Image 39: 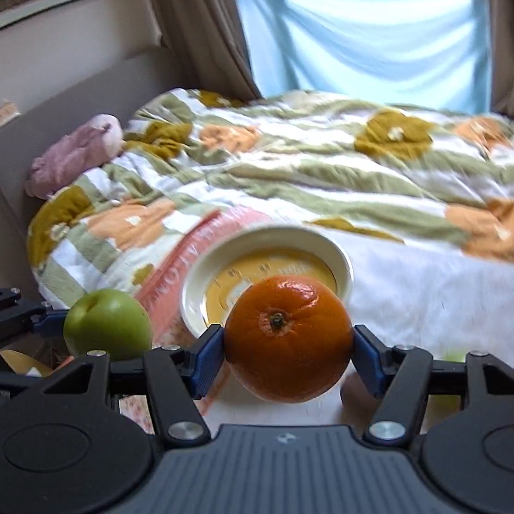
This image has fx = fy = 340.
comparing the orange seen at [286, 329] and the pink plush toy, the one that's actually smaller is the orange.
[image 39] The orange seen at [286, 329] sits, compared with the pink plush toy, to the right in the photo.
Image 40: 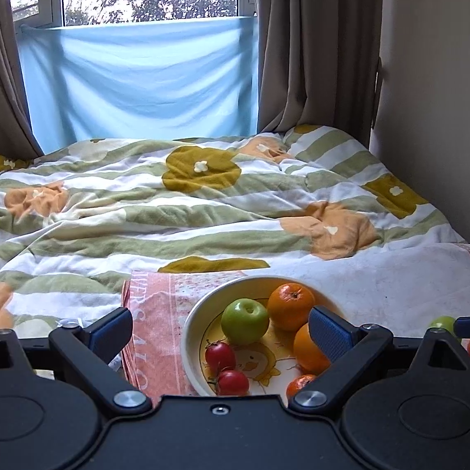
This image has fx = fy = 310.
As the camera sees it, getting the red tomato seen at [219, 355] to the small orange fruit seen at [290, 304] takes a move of 80 millimeters right, 49 millimeters up and 32 millimeters forward.
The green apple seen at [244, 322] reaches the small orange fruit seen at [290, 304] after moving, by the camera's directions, 54 millimeters right, 15 millimeters up and 21 millimeters forward.
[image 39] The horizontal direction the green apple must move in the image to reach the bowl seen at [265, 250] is right.
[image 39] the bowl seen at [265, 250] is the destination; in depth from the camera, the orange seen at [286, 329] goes farther
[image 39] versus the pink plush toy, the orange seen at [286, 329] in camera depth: closer
